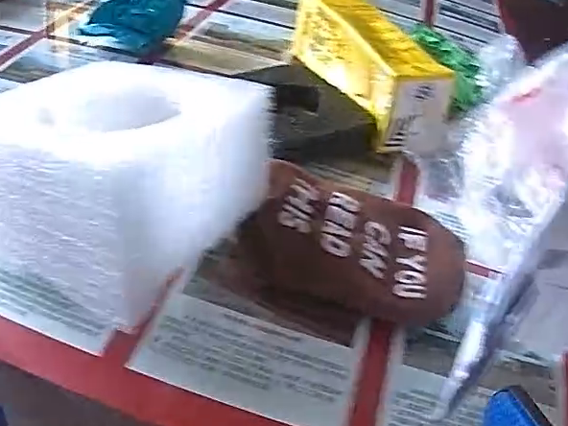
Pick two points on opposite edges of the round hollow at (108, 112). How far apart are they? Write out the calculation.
True span ≈ 4.4 cm
Endpoints: (43, 119), (177, 105)
Span in pixels = √((177 - 43)² + (119 - 105)²) = 135 px
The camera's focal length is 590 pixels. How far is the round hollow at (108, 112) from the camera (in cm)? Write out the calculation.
Depth = focal length · true span / span in pixels = 590 · 4.4 / 135 = 19.2 cm
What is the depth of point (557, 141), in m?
0.228
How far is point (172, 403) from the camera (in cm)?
17.8
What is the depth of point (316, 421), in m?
0.179
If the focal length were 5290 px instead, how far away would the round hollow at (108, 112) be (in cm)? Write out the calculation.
Depth = focal length · true span / span in pixels = 5290 · 4.4 / 135 = 172.4 cm
